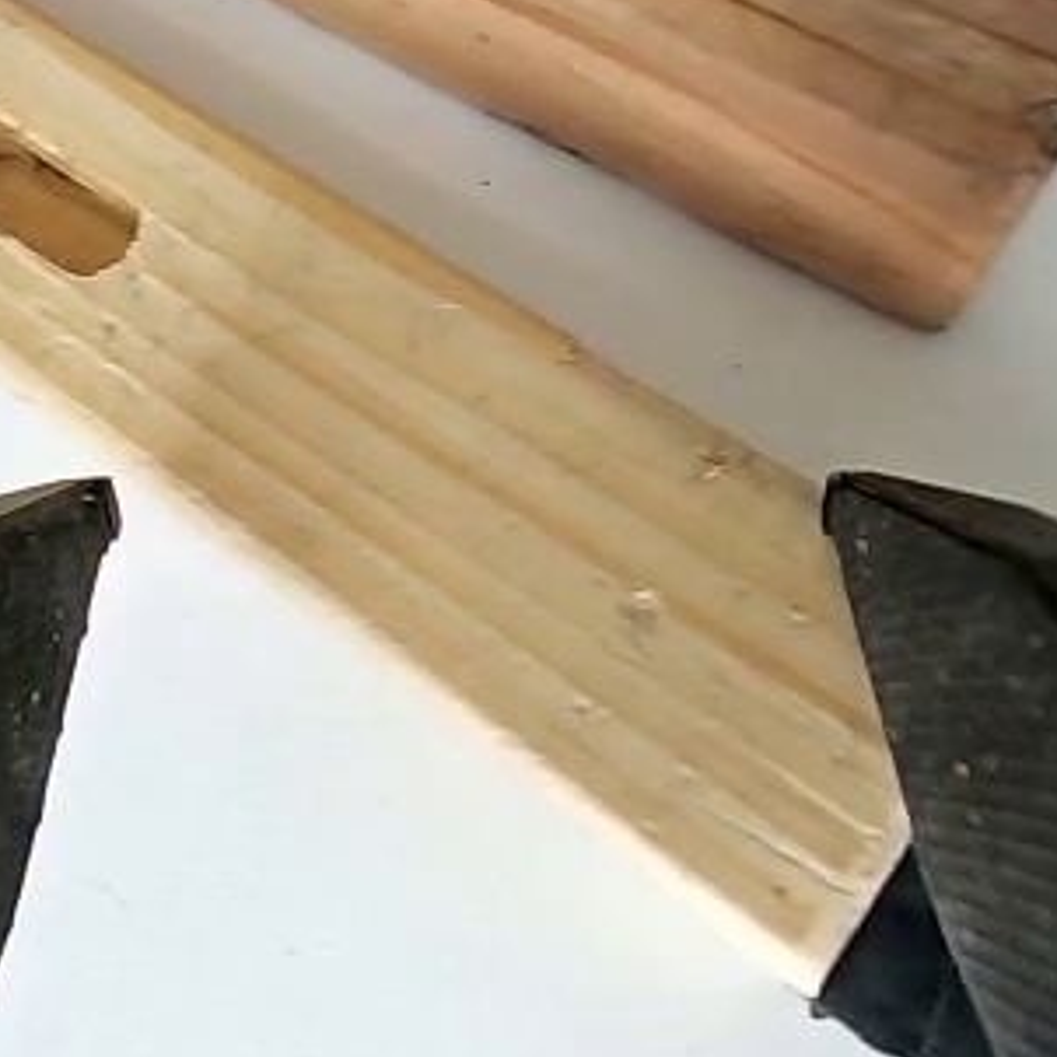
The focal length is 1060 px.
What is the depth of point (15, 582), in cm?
8.1
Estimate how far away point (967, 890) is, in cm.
7.4
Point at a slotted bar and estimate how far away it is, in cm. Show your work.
Location: (334, 407)
Edges: (116, 436), (310, 182)
Apparent size = sqrt((310 - 116)**2 + (436 - 182)**2) = 320 px
Real size ~ 3.4 cm
Depth = focal length * real size / apparent size = 1060 * 3.4 / 320 = 11.3 cm
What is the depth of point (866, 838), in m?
0.091
